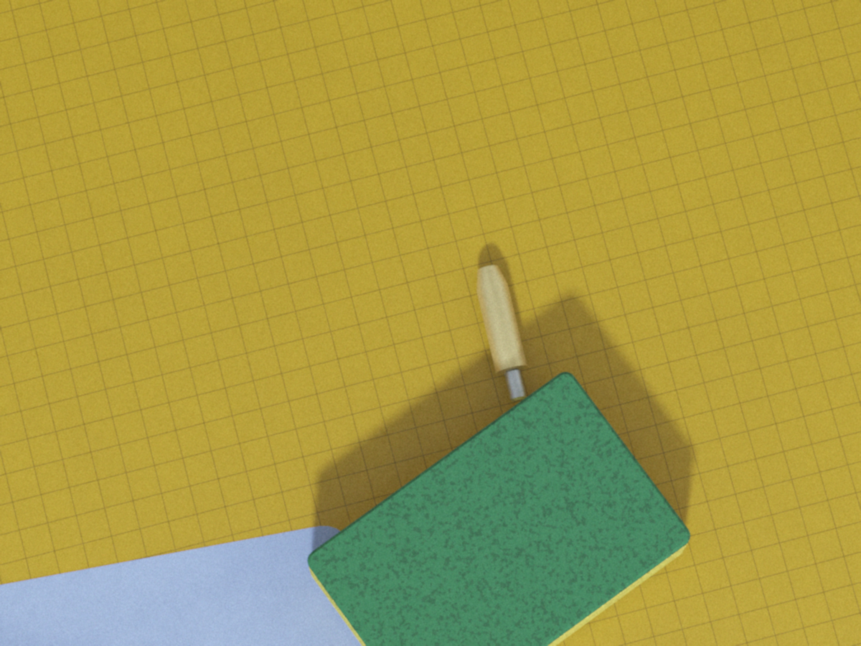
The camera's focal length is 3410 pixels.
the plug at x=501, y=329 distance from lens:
117.3 cm.
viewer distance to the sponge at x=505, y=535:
113.8 cm.
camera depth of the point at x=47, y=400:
117.9 cm.
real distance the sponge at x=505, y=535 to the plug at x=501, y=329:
7.7 cm.
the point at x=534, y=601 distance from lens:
113.4 cm.
